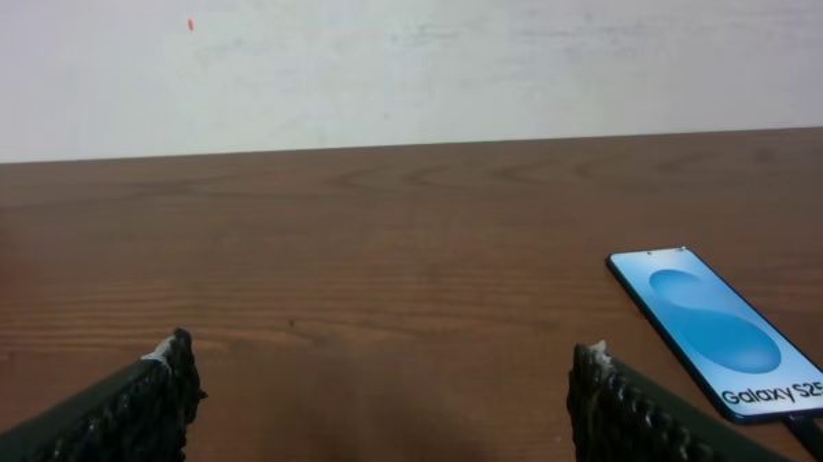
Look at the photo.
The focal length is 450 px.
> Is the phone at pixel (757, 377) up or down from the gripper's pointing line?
down
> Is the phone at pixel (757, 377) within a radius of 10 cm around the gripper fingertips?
no
